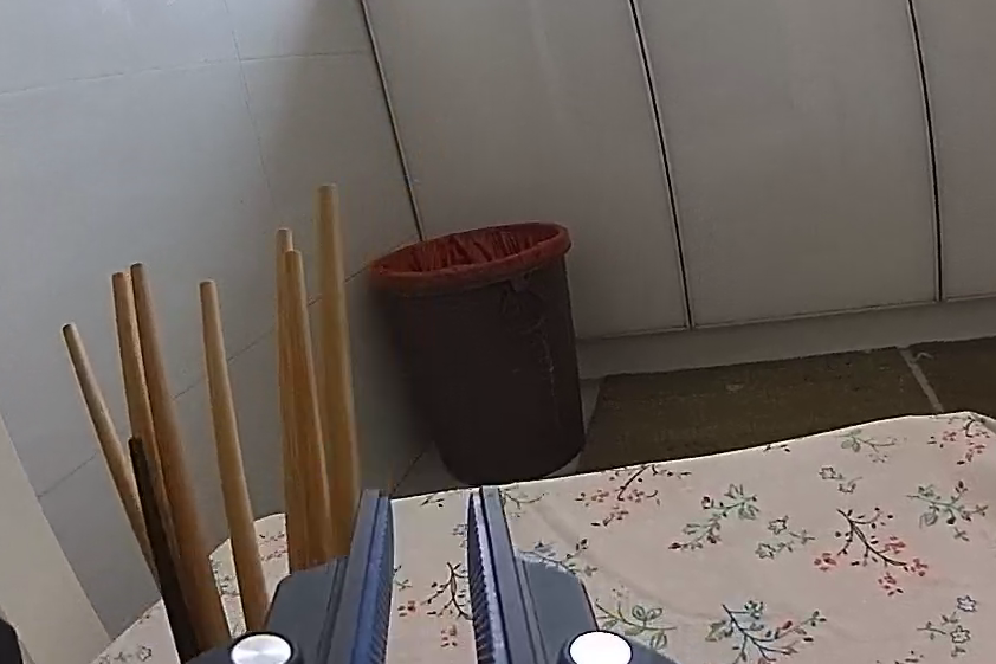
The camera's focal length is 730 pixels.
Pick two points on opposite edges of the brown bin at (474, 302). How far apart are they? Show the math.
Physical size: about 22.4 cm
Edges: (401, 365), (574, 345)
Size in the image = sqrt((574 - 401)^2 + (365 - 345)^2) = 174 px
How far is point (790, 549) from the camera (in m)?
0.299
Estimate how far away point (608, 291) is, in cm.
107.9
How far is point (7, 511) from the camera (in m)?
0.343
